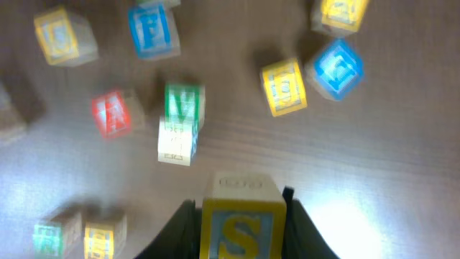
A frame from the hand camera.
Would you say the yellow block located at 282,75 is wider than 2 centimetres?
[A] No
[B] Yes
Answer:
[B] Yes
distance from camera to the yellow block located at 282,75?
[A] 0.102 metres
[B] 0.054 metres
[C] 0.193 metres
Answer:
[C] 0.193 metres
